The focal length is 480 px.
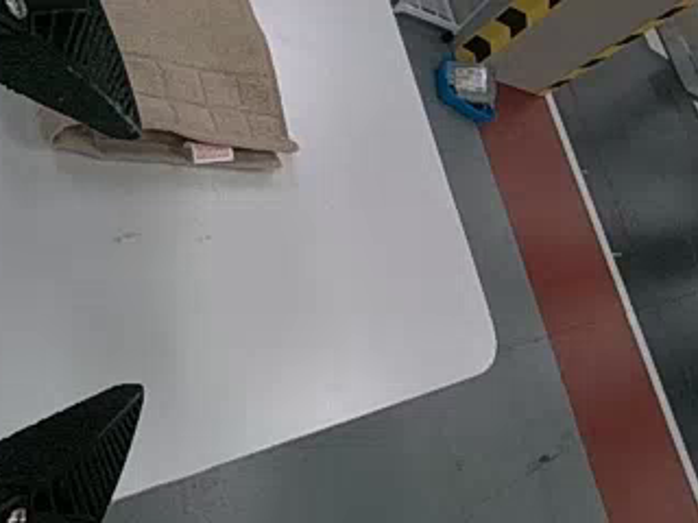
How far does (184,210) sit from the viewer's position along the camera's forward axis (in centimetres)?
30.4

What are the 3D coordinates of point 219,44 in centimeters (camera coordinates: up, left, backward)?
(16.7, 10.0, -35.8)

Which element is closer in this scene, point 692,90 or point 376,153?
point 376,153

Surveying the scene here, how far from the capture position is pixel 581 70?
2.627 meters

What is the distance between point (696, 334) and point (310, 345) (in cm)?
361.8

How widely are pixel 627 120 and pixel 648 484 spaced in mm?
2758

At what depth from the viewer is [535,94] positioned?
2781mm

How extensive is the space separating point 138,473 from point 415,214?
307 millimetres

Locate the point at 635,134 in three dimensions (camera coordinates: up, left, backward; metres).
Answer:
(0.998, -2.235, -3.748)

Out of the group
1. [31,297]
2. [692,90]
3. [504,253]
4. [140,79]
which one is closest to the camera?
[31,297]

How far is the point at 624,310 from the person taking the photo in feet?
8.446

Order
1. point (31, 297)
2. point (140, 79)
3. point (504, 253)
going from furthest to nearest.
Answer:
point (504, 253), point (140, 79), point (31, 297)

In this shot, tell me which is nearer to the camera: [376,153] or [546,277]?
[376,153]

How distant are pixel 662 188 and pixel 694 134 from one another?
6.301 ft

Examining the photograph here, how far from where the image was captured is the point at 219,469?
1060 millimetres

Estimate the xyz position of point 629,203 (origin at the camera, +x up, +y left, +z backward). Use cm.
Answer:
(37.9, -183.2, -314.8)

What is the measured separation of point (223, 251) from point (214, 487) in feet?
3.014

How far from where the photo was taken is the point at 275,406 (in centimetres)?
30.0

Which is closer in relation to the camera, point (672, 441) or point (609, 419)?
point (609, 419)

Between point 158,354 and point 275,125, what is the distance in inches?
7.62

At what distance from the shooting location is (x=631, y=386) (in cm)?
233.3

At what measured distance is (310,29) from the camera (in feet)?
1.433

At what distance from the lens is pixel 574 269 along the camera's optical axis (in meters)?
2.364
